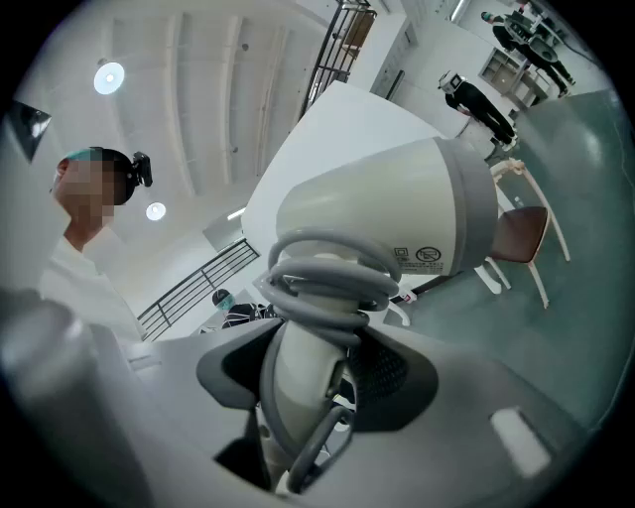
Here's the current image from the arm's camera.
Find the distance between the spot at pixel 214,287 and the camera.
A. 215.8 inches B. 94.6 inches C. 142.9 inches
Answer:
C.
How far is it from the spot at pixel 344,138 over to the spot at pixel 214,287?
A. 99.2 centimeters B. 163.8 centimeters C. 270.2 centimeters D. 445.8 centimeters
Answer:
D.
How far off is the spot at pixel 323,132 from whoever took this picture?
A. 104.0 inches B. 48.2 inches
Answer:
B.
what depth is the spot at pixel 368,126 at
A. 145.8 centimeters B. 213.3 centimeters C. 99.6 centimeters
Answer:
C.
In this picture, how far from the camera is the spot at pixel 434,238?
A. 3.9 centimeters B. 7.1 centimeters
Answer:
B.
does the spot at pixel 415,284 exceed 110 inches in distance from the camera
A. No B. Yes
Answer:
A.
